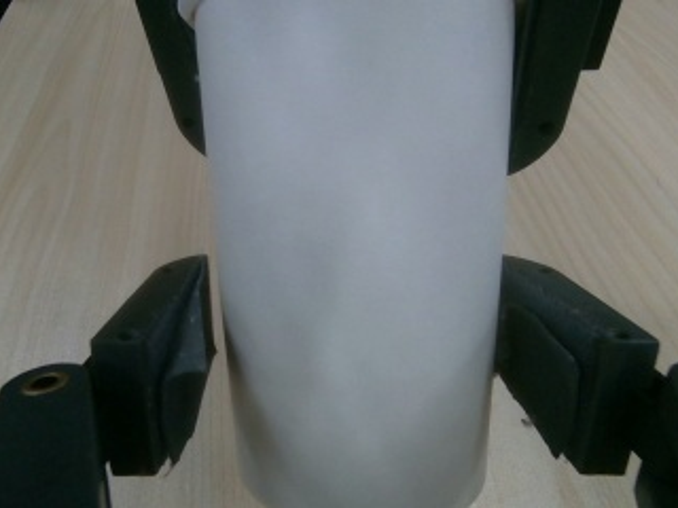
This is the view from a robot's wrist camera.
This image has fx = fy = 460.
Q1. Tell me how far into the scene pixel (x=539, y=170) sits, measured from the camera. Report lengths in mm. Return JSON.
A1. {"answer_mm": 238}

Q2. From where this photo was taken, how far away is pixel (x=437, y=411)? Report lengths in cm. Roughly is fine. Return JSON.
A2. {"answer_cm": 7}

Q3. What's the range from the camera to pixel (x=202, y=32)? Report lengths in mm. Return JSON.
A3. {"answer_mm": 62}

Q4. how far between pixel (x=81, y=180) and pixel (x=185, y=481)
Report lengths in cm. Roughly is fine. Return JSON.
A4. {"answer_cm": 15}

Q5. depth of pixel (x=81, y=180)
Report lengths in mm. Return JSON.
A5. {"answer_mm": 212}

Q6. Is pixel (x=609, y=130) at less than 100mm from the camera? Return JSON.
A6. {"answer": false}

